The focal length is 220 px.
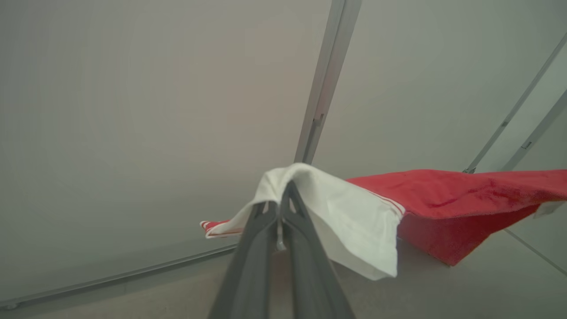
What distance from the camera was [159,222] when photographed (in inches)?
20.02

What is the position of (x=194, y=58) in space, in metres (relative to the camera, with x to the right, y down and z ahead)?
(-0.137, -0.150, 0.333)

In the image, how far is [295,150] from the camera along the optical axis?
55.9 cm

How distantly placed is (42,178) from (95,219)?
13.0cm

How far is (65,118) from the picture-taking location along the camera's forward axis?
30.5 centimetres

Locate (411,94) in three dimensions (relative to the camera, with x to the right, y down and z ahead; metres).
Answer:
(0.362, -0.173, 0.610)

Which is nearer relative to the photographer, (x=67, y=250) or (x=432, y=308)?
(x=432, y=308)

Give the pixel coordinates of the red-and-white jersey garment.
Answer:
(443, 195)

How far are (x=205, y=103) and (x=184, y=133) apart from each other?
70 millimetres

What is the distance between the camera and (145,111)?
0.35m

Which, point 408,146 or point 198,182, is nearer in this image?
point 198,182

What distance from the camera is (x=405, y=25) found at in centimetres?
46.3

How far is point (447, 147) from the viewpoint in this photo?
913 millimetres

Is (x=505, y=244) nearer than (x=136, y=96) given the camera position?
No

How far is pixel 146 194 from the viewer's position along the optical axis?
0.45 meters

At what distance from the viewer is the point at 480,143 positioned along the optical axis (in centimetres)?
104.8

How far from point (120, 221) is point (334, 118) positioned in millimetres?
542

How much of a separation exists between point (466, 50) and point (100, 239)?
103.7 centimetres
